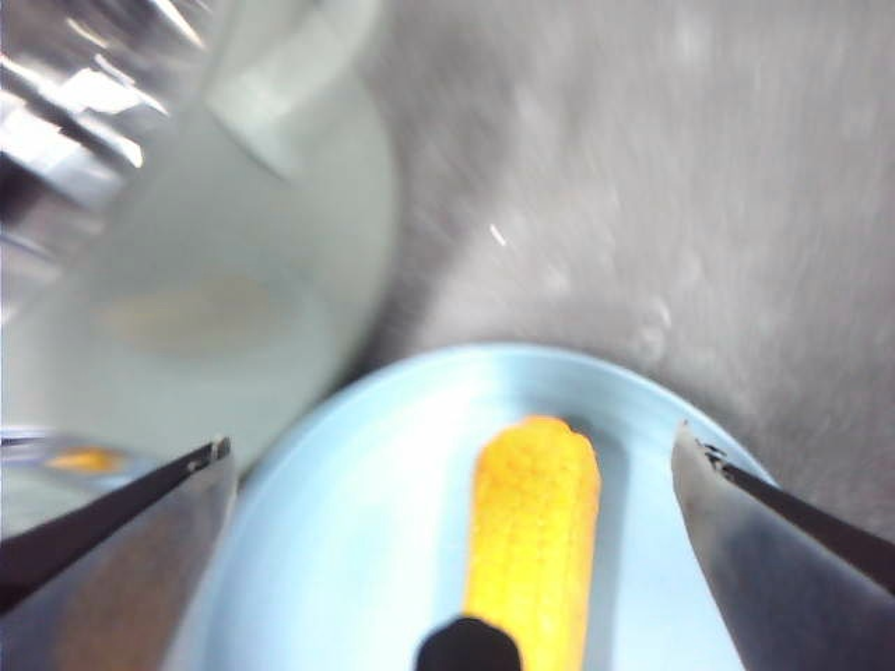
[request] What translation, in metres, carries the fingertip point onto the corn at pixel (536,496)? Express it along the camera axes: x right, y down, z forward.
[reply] [0.023, 0.022, 0.052]
